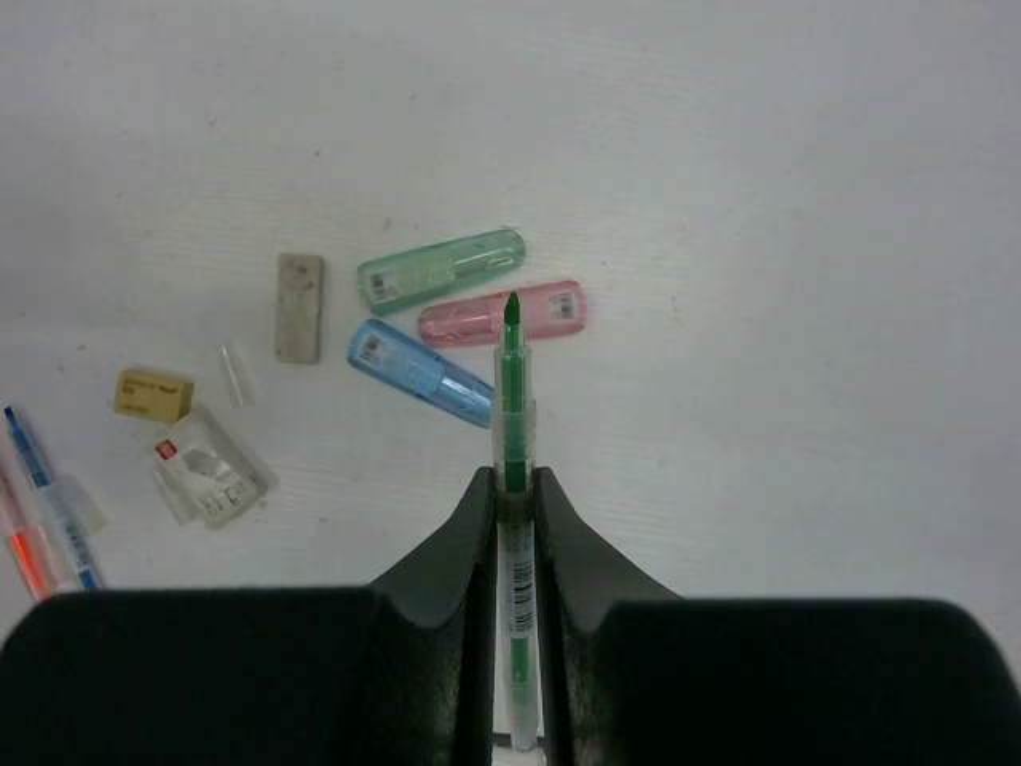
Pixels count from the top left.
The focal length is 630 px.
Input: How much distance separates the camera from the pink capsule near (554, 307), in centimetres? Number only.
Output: 31.4
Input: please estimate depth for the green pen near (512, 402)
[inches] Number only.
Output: 5.1
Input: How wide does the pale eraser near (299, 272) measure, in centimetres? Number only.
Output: 2.1
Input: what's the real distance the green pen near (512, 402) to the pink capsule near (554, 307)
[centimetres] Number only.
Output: 19.0
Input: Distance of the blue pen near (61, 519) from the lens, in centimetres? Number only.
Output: 32.4
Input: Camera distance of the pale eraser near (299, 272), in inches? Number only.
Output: 12.3
